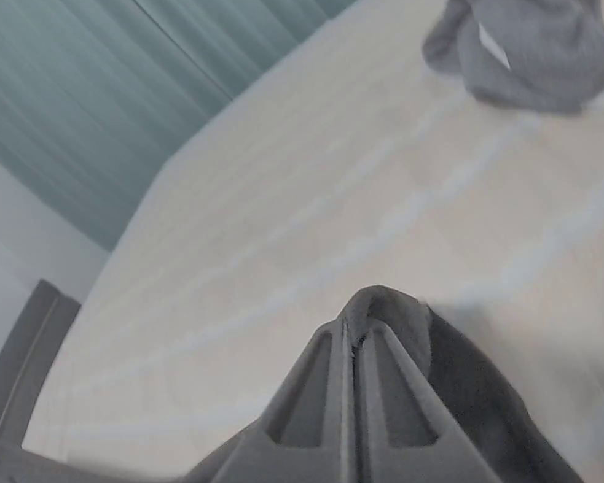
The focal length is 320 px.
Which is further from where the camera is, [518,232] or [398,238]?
[398,238]

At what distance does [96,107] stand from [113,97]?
0.455 ft

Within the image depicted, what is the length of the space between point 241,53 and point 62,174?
4.896ft

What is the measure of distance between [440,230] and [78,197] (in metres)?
2.41

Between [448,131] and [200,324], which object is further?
[200,324]

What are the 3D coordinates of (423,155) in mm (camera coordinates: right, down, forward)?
(90, -62, 219)

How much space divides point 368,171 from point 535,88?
5.72 inches

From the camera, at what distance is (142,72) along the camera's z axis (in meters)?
1.31

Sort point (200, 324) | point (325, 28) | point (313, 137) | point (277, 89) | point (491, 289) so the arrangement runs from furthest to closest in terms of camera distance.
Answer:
point (325, 28)
point (277, 89)
point (313, 137)
point (200, 324)
point (491, 289)

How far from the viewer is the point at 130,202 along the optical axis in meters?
1.95

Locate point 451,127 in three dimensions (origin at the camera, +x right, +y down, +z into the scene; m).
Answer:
(0.112, -0.082, 0.210)

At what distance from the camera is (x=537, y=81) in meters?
0.14

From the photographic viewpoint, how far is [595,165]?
0.387 feet

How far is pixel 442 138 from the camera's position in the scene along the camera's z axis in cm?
21.3

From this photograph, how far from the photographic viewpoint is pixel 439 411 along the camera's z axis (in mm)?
61

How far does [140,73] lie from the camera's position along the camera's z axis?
1.31 m

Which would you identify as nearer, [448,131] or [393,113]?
[448,131]

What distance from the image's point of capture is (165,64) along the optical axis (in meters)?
1.27

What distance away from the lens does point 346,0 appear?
1.03 metres

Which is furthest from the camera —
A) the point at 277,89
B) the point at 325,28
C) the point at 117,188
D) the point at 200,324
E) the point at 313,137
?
the point at 117,188

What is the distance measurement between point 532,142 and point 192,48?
1.47m

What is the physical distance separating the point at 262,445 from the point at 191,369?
0.848 feet

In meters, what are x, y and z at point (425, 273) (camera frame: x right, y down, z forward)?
(0.068, 0.020, 0.171)
